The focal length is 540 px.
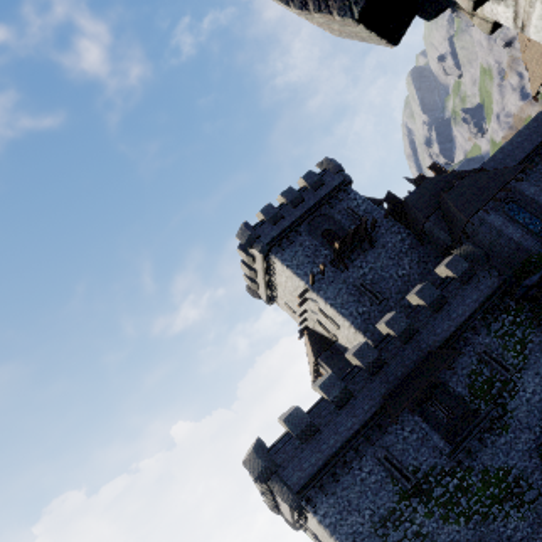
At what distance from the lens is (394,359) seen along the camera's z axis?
34.2 meters

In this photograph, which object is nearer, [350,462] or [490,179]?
[350,462]

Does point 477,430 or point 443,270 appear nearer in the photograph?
point 477,430

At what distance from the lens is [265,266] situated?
47.3 metres

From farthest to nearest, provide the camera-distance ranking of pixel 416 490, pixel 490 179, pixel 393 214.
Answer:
1. pixel 393 214
2. pixel 490 179
3. pixel 416 490

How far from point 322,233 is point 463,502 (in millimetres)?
23390

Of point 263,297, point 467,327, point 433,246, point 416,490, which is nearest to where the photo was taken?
point 416,490

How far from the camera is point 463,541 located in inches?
1164

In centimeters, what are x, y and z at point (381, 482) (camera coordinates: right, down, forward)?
(631, 1210, 3118)

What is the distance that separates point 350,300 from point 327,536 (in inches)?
706

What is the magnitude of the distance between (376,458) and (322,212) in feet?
72.6

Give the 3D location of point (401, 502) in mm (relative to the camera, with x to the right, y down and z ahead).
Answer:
(7320, 13004, 30624)

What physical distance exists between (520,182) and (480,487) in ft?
72.0

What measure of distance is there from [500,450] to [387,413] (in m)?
6.57

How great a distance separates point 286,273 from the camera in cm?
4533

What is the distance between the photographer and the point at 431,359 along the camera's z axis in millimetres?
33837

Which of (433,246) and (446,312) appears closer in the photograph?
(446,312)

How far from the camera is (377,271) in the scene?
43981mm

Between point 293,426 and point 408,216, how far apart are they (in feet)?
74.1

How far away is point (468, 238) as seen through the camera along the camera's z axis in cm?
3980

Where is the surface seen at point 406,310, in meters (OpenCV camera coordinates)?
(10.50, 3.08, 42.22)

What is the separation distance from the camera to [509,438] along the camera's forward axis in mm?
32008

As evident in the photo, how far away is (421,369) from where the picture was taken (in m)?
33.6
